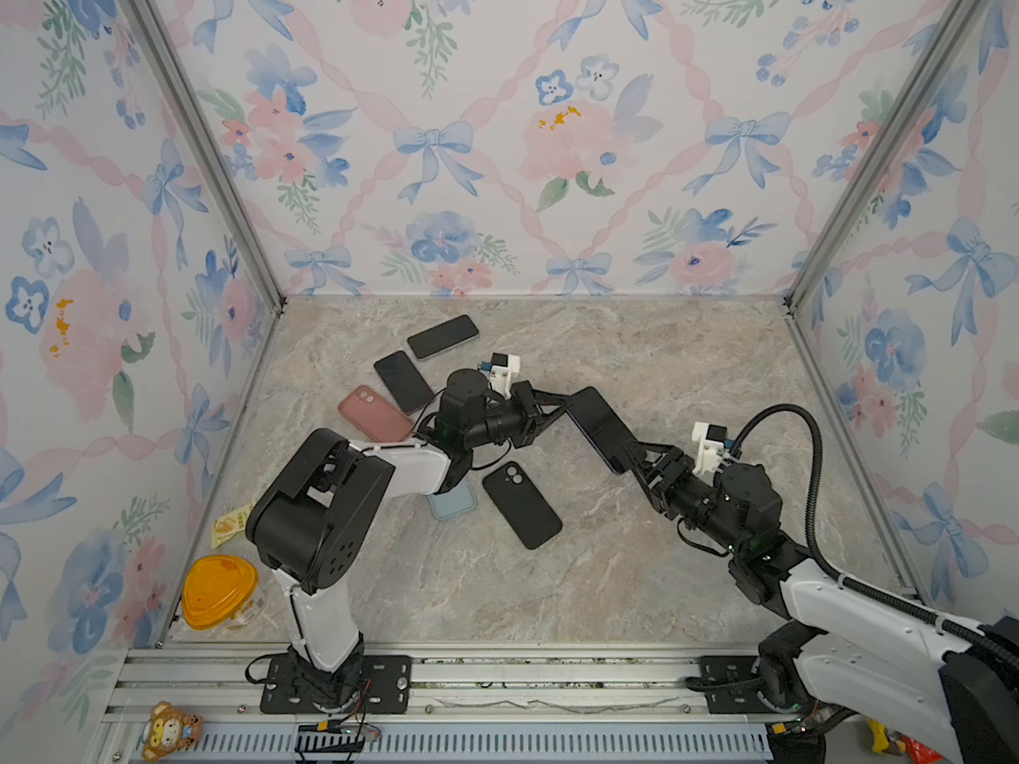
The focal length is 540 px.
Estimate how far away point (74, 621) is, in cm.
67.9
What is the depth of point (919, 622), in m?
0.49
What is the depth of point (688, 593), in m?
0.84
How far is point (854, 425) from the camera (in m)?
1.08
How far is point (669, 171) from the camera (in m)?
1.03
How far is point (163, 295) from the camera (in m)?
0.86
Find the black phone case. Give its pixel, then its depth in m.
(517, 498), 0.936 m
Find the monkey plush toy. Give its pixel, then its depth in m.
(169, 733), 0.690 m
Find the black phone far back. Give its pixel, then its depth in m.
(432, 341), 1.150 m
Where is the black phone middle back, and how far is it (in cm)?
(409, 388), 108.6 cm
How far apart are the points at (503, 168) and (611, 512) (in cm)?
65.7
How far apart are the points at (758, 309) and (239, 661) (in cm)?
118.2
